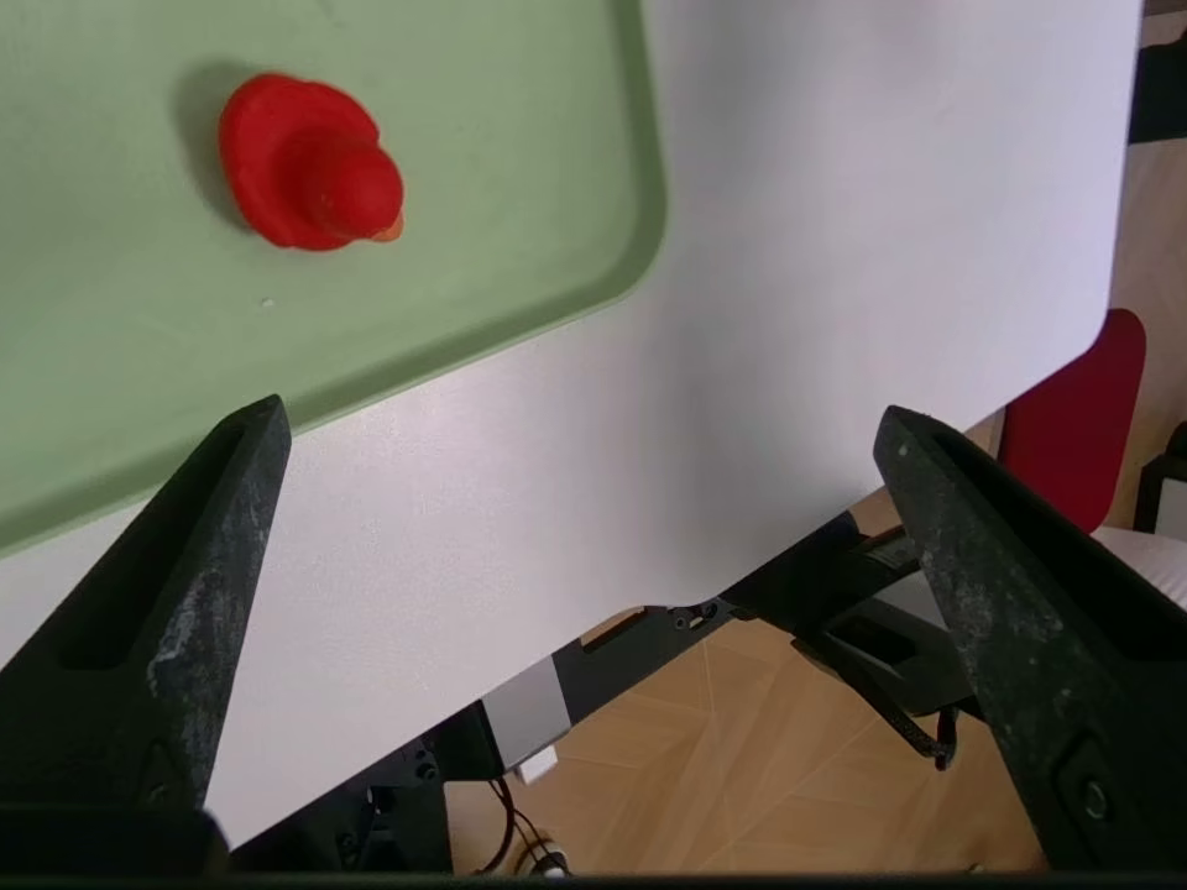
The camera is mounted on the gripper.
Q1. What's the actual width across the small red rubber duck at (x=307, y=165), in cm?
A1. Close to 4.5 centimeters.

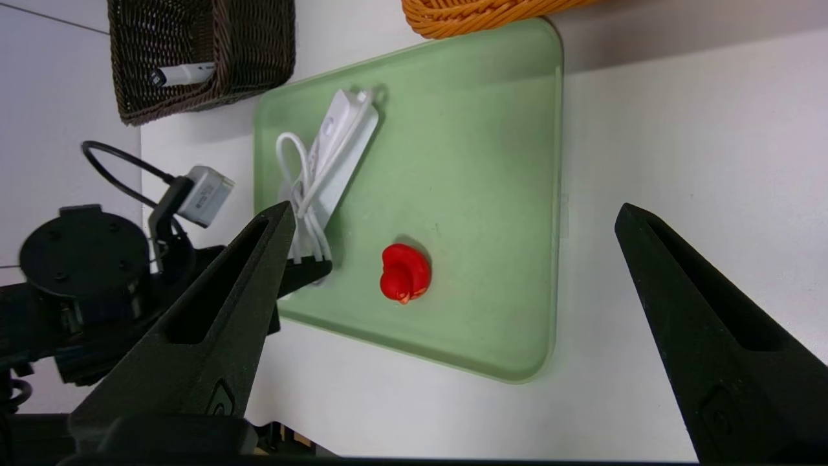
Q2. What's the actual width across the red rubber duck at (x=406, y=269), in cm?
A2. Close to 4.0 centimeters.

